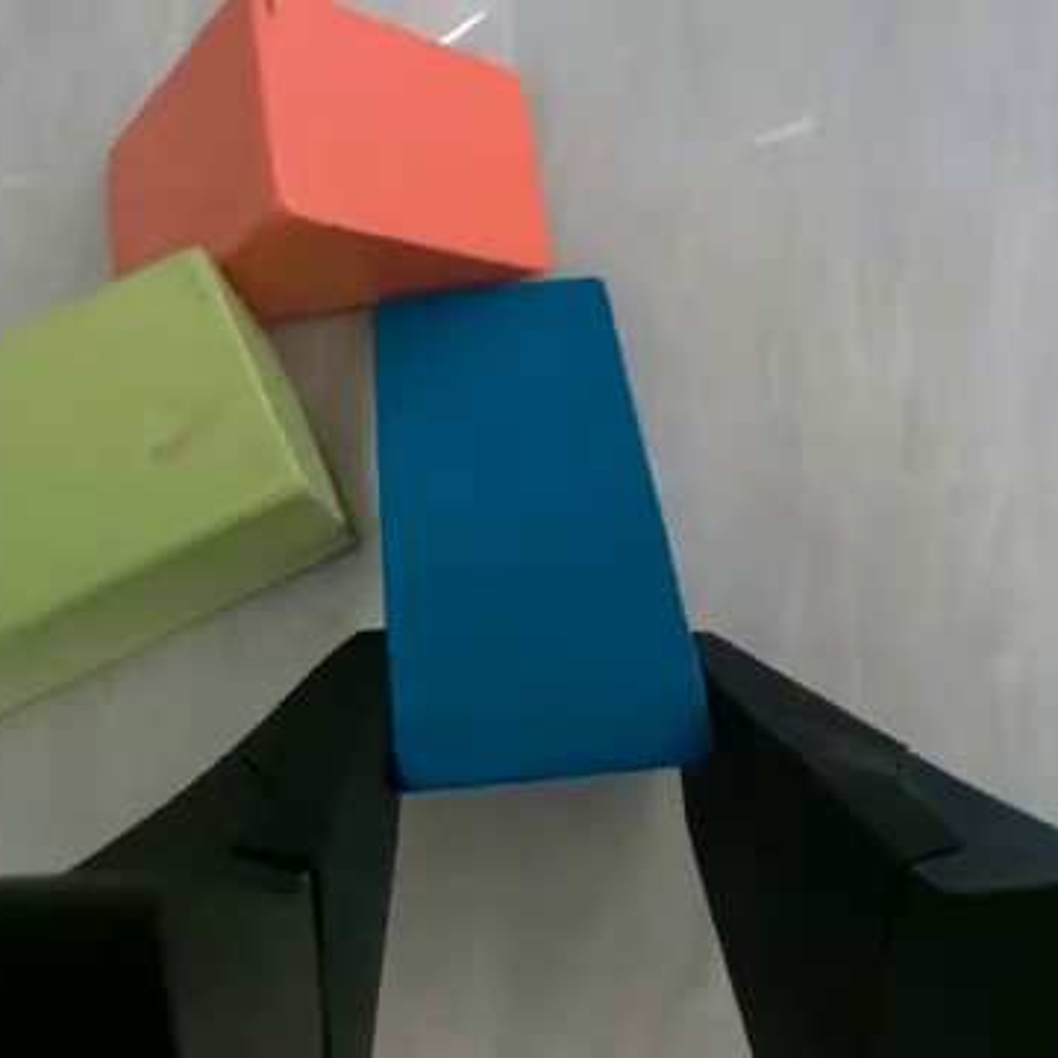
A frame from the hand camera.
<question>Would moving the orange block at pixel (327,151) leftward in the camera view bring it horizontally closer to the blue block at pixel (542,648)? Format: JSON</question>
<answer>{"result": "no"}</answer>
<question>Which way in the image should the blue block at pixel (542,648) be dragged so it ends up nearer the orange block at pixel (327,151), right or left? Format: JSON</question>
<answer>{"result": "left"}</answer>
